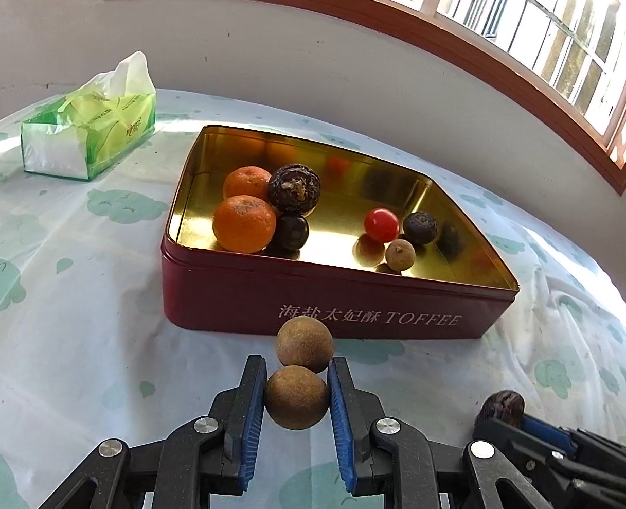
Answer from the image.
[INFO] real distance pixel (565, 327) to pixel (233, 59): 75.1 cm.
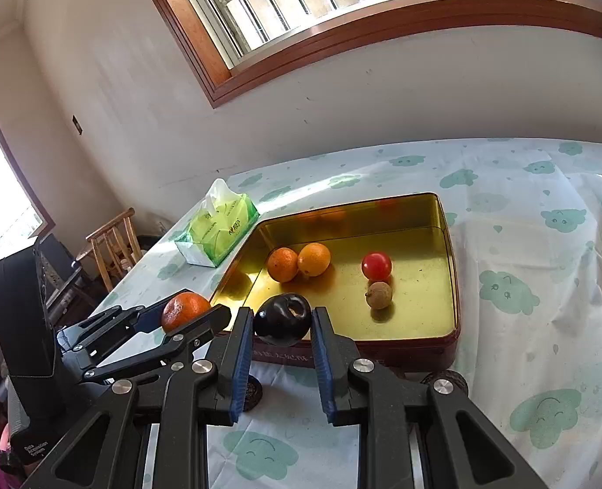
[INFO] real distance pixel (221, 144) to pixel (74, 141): 226.2 cm.
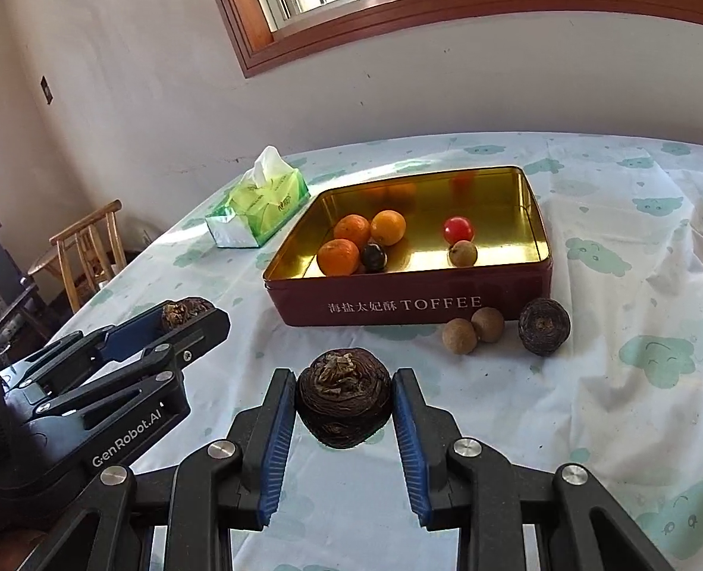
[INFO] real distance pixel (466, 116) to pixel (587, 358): 64.0 cm.
